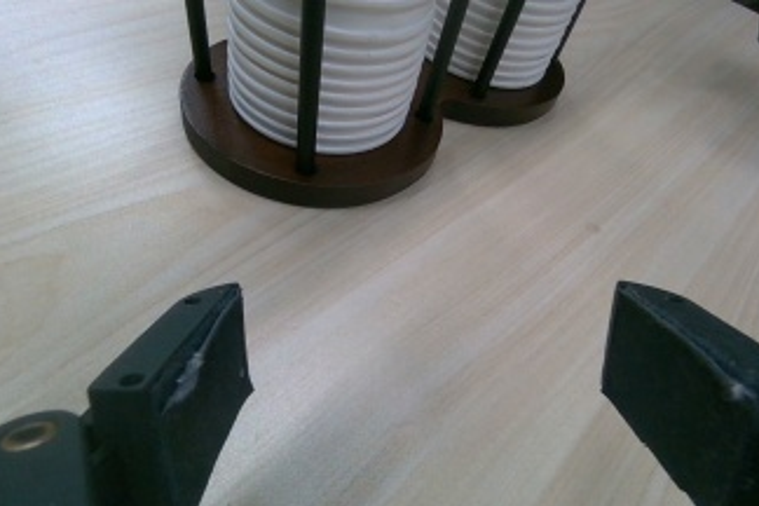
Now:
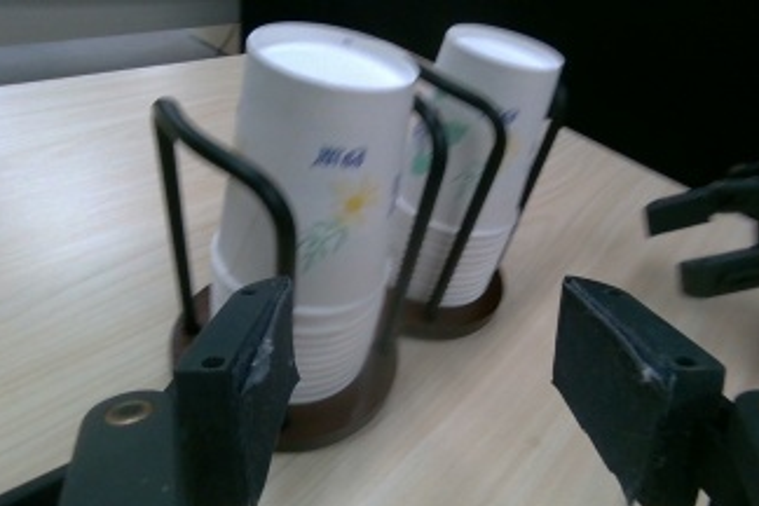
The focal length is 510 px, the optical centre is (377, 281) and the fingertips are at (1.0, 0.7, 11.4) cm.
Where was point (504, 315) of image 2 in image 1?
[562, 112]
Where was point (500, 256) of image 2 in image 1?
[559, 44]
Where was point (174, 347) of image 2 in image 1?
[187, 97]
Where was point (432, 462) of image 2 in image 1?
[478, 233]
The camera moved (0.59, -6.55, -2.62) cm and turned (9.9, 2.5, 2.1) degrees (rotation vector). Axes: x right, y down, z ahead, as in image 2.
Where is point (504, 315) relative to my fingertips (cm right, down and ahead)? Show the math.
Match in image 1: (562, 112)
Lens distortion: small
Without the rotation = (562, 112) rotated by (-9.9, -2.5, -2.1) degrees = (526, 201)
Disparity in y = 201 - 315 = -114 px
Pixels from centre = 201 - 281 = -80 px
Depth = (focal length · move down - pixels from centre · move ahead) / disparity = (510 · (-6.55) - (-80) · (-2.62)) / (-114) = (-3340.5 - 209.6) / (-114) = -3550.1 / (-114) = 31.1 cm
Right of the camera = (x - centre x) · depth / focal length = (504 - 377) · 31.1 / 510 = 7.7 cm
Down from the camera = (y - centre y) · depth / focal length = (315 - 281) · 31.1 / 510 = 2.1 cm
Offset = (right, down, depth) - fingertips = (7.7, 2.1, 31.1) - (1.0, 0.7, 11.4) = (6.7, 1.4, 19.7) cm
Between the fingers? no
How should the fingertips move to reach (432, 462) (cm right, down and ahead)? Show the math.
Match in image 1: (478, 233)
Lens distortion: small
Without the rotation = (478, 233) rotated by (-9.9, -2.5, -2.1) degrees = (455, 318)
Disparity in y = 318 - 462 = -144 px
Pixels from centre = 318 - 281 = 37 px
Depth = (focal length · move down - pixels from centre · move ahead) / disparity = (510 · (-6.55) - 37 · (-2.62)) / (-144) = (-3340.5 - (-96.94)) / (-144) = -3243.56 / (-144) = 22.5 cm
Right of the camera = (x - centre x) · depth / focal length = (432 - 377) · 22.5 / 510 = 2.4 cm
Down from the camera = (y - centre y) · depth / focal length = (462 - 281) · 22.5 / 510 = 8.0 cm
Offset = (right, down, depth) - fingertips = (2.4, 8.0, 22.5) - (1.0, 0.7, 11.4) = (1.4, 7.3, 11.1) cm
Between the fingers? no
